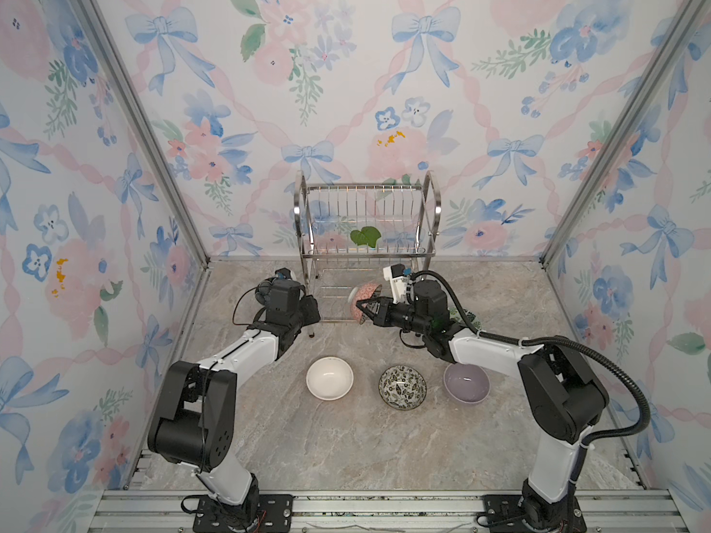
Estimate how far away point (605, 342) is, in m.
0.989
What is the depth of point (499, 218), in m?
1.150
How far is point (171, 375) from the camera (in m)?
0.487
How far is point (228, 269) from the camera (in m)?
1.211
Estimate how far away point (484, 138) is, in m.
0.949
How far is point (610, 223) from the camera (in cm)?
97.5
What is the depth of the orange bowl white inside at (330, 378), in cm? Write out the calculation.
Physical size ≈ 12.1 cm
Opposite edges: (313, 361), (347, 395)
Apparent size = √((347 − 313)² + (395 − 361)²) = 48 px
Focal length ≈ 360 px
Depth = focal length × physical size / apparent size = 360 × 12.1 / 48 = 90.8 cm
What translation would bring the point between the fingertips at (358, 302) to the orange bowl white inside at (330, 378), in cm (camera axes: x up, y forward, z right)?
-19.7, 4.5, -7.2
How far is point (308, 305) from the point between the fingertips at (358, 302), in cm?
12.4
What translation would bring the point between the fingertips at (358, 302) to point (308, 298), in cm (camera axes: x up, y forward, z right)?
1.1, -3.9, -11.8
